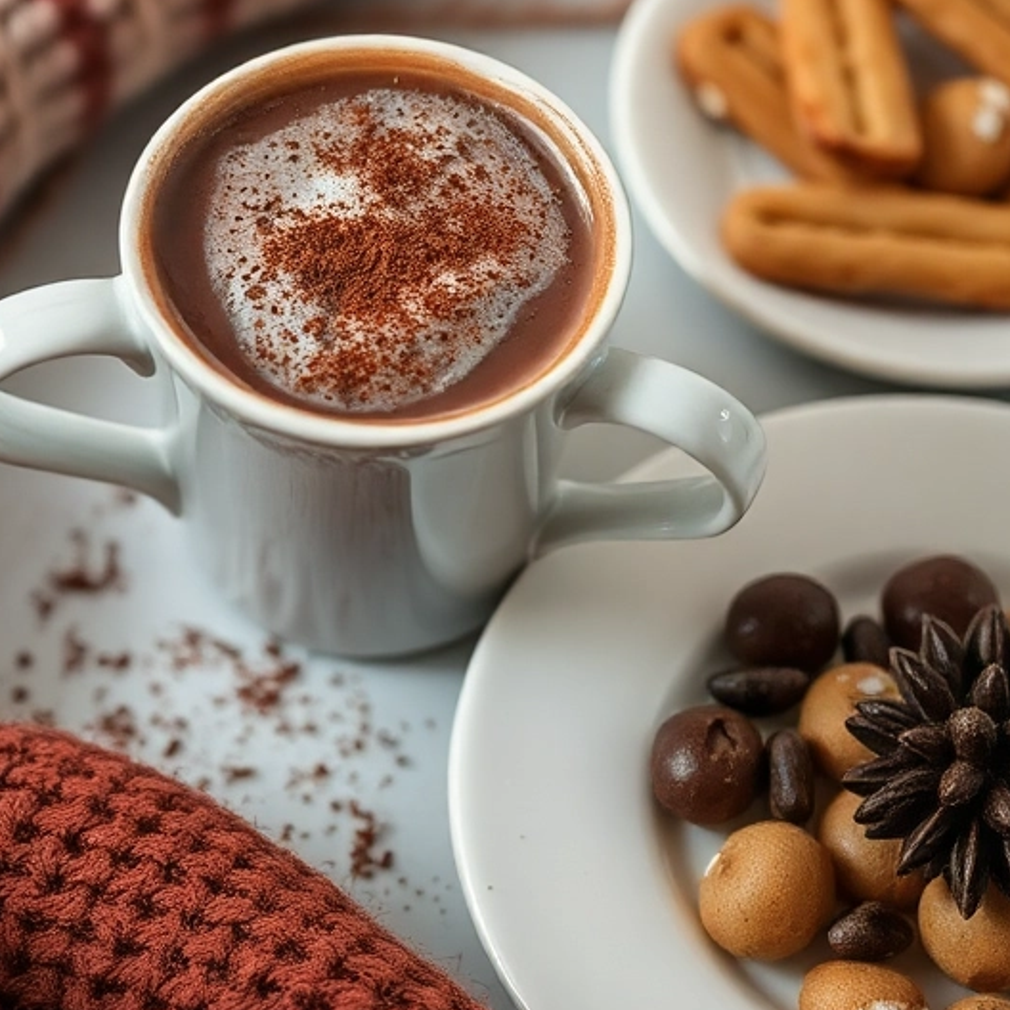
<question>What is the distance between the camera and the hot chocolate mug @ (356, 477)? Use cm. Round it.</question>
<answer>53</answer>
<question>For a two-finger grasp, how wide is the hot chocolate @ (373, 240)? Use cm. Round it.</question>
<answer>7</answer>
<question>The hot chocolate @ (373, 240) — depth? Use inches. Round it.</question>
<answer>21</answer>
